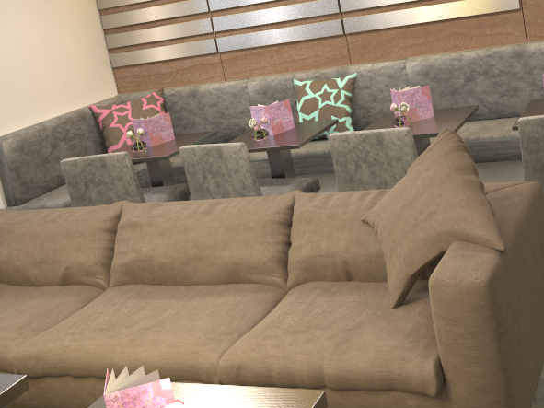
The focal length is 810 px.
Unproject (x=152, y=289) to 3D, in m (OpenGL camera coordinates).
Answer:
(-0.44, -0.31, -3.17)

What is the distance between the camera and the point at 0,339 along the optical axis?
9.99 feet

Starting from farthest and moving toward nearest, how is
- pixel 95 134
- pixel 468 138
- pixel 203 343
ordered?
pixel 95 134 > pixel 468 138 > pixel 203 343

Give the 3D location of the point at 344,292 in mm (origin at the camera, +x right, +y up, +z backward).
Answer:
(243, -289, -2742)

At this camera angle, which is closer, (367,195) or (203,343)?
(203,343)

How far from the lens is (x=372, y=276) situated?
2756 mm

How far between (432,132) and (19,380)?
1.94 meters

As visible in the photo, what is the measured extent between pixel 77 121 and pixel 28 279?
6.14ft

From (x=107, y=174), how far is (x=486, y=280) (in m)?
2.43

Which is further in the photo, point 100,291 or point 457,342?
point 100,291

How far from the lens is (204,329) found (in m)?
2.72

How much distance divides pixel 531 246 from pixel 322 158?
2161 millimetres

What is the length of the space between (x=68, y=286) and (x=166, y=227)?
55cm

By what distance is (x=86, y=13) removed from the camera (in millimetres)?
5496

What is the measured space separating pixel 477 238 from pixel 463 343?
0.30 m

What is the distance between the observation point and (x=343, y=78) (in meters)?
4.71

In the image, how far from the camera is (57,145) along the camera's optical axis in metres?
5.00

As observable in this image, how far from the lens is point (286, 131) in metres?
4.26

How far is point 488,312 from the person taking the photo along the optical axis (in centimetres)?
211

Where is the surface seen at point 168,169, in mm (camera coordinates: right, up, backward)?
(-575, 201, -4640)

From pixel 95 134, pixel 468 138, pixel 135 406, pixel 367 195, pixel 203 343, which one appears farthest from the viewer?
pixel 95 134

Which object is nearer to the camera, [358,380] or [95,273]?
[358,380]

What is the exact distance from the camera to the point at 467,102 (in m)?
4.46
